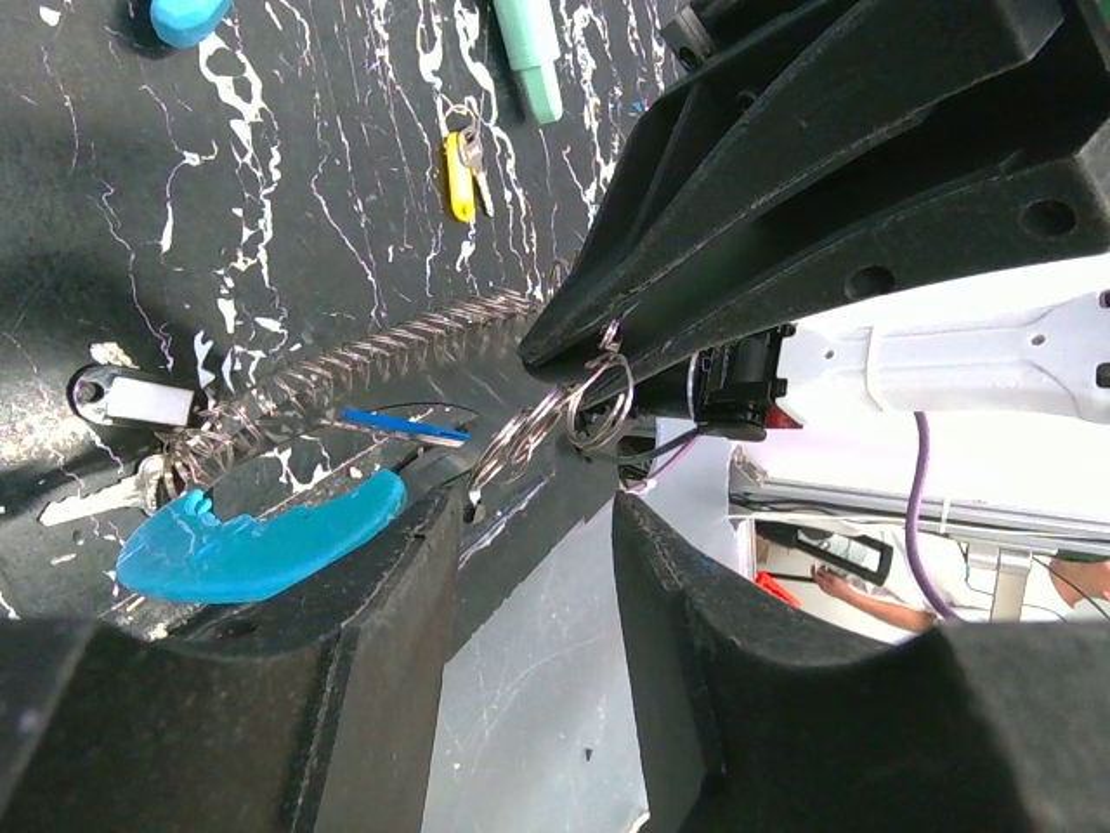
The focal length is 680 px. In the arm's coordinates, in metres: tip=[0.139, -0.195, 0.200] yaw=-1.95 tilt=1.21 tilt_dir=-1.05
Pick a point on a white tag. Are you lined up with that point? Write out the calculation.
White tag: at (141, 405)
Going straight down, the gripper lands at: (107, 455)
Error right in the image ≈ 0.010 m
Error up in the image ≈ 0.018 m
Image right, in the arm's axes = (cos(yaw), sin(yaw)) = (cos(-1.95), sin(-1.95)) = (-0.370, -0.929)
Image up, in the arm's axes = (-sin(yaw), cos(yaw)) = (0.929, -0.370)
Move = error right × image right + error up × image up = 0.010 × (-0.370, -0.929) + 0.018 × (0.929, -0.370) = (0.013, -0.016) m
New position = tip + move = (0.139, -0.195) + (0.013, -0.016) = (0.152, -0.211) m
Length of the move = √(0.013² + (-0.016)²) = 0.021 m
Lined up (within 0.02 m)? 0.021 ≥ 0.02, so no
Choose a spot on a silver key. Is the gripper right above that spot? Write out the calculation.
Silver key: at (87, 504)
Going straight down, the gripper lands at: (107, 455)
Error right in the image ≈ -0.007 m
Error up in the image ≈ -0.017 m
Image right, in the arm's axes = (cos(yaw), sin(yaw)) = (cos(-1.95), sin(-1.95)) = (-0.370, -0.929)
Image up, in the arm's axes = (-sin(yaw), cos(yaw)) = (0.929, -0.370)
Move = error right × image right + error up × image up = -0.007 × (-0.370, -0.929) + (-0.017) × (0.929, -0.370) = (-0.013, 0.013) m
New position = tip + move = (0.139, -0.195) + (-0.013, 0.013) = (0.126, -0.182) m
Length of the move = √((-0.013)² + 0.013²) = 0.018 m
Lined up (within 0.02 m)? 0.018 < 0.02, so yes
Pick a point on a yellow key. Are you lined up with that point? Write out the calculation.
Yellow key: at (460, 174)
Going straight down, the gripper lands at: (107, 455)
Error right in the image ≈ 0.188 m
Error up in the image ≈ 0.148 m
Image right, in the arm's axes = (cos(yaw), sin(yaw)) = (cos(-1.95), sin(-1.95)) = (-0.370, -0.929)
Image up, in the arm's axes = (-sin(yaw), cos(yaw)) = (0.929, -0.370)
Move = error right × image right + error up × image up = 0.188 × (-0.370, -0.929) + 0.148 × (0.929, -0.370) = (0.068, -0.229) m
New position = tip + move = (0.139, -0.195) + (0.068, -0.229) = (0.207, -0.424) m
Length of the move = √(0.068² + (-0.229)²) = 0.239 m
Lined up (within 0.02 m)? 0.239 ≥ 0.02, so no
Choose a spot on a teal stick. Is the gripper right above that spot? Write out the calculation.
Teal stick: at (529, 59)
Going straight down, the gripper lands at: (107, 455)
Error right in the image ≈ 0.227 m
Error up in the image ≈ 0.224 m
Image right, in the arm's axes = (cos(yaw), sin(yaw)) = (cos(-1.95), sin(-1.95)) = (-0.370, -0.929)
Image up, in the arm's axes = (-sin(yaw), cos(yaw)) = (0.929, -0.370)
Move = error right × image right + error up × image up = 0.227 × (-0.370, -0.929) + 0.224 × (0.929, -0.370) = (0.124, -0.294) m
New position = tip + move = (0.139, -0.195) + (0.124, -0.294) = (0.263, -0.489) m
Length of the move = √(0.124² + (-0.294)²) = 0.319 m
Lined up (within 0.02 m)? 0.319 ≥ 0.02, so no
